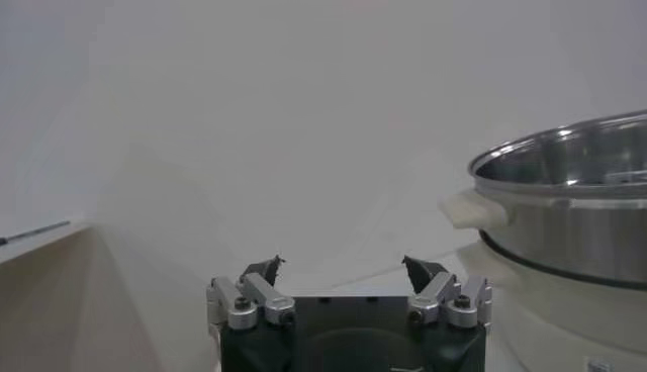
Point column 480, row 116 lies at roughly 61cm from the camera.
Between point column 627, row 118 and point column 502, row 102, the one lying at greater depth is point column 502, row 102.
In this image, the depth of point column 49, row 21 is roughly 53cm.
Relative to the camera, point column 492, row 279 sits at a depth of 30cm.
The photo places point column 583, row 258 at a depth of 24cm.
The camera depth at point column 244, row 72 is 57cm.
